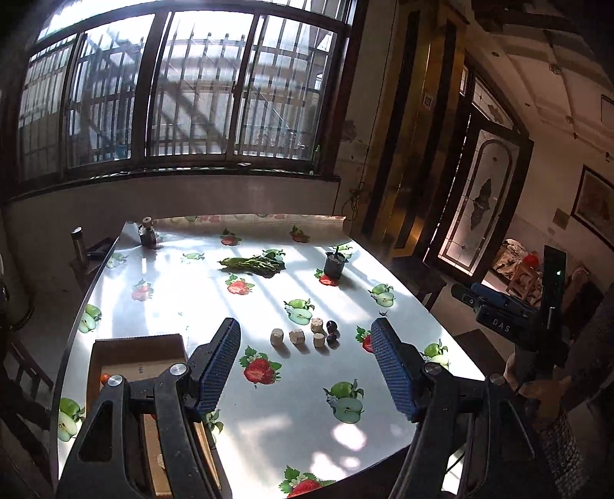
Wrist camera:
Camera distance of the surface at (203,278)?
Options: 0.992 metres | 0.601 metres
0.601 metres
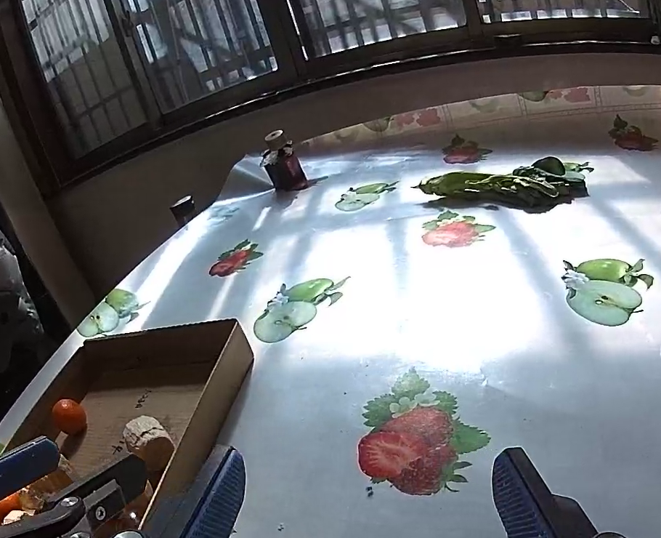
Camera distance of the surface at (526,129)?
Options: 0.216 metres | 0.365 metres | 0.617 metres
0.617 metres
